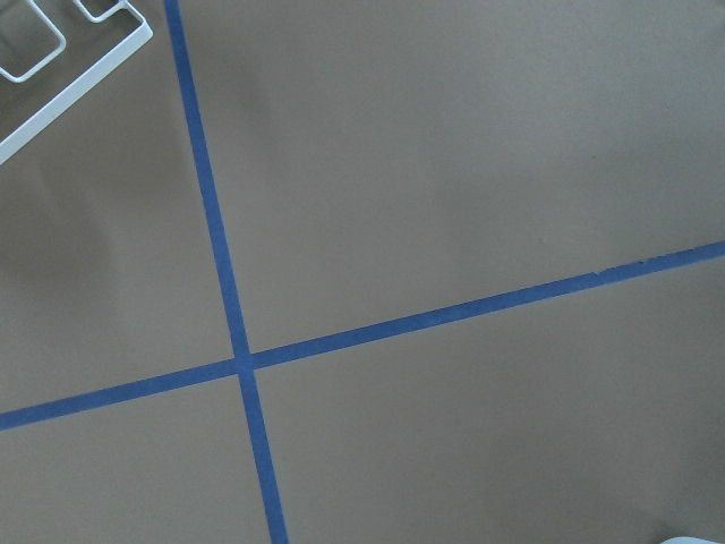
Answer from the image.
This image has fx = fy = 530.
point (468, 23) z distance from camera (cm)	37.6
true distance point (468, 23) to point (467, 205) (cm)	13.6
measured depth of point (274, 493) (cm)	31.6
